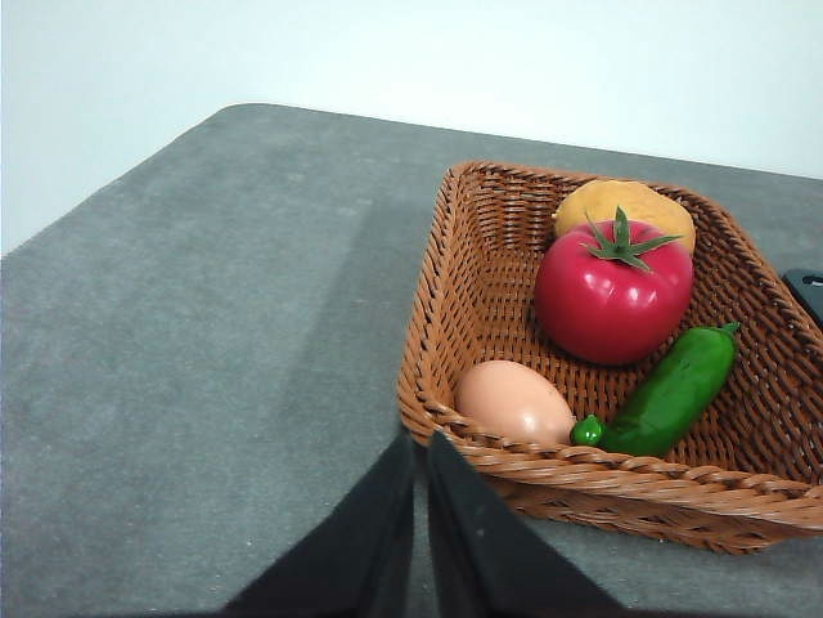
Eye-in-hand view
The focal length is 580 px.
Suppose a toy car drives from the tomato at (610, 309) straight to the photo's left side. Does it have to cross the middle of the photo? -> Yes
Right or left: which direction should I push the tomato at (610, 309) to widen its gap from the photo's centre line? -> Right
